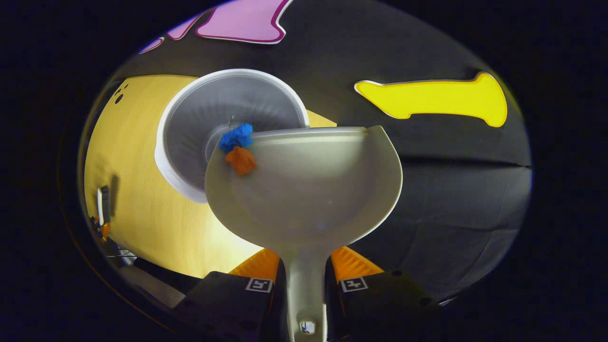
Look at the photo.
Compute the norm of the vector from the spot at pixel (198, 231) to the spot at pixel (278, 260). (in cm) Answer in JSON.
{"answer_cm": 38.0}
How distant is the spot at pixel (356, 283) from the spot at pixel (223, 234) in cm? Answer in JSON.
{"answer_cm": 42.0}
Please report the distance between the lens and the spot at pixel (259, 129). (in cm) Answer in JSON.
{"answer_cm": 30.9}
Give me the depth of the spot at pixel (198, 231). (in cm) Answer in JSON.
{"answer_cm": 32.7}
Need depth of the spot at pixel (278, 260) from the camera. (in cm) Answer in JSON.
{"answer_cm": 10.0}
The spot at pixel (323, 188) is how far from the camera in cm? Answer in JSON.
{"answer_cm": 17.7}
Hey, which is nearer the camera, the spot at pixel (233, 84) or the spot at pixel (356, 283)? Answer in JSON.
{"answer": "spot at pixel (356, 283)"}
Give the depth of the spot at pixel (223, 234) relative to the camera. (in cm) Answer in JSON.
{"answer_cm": 36.1}
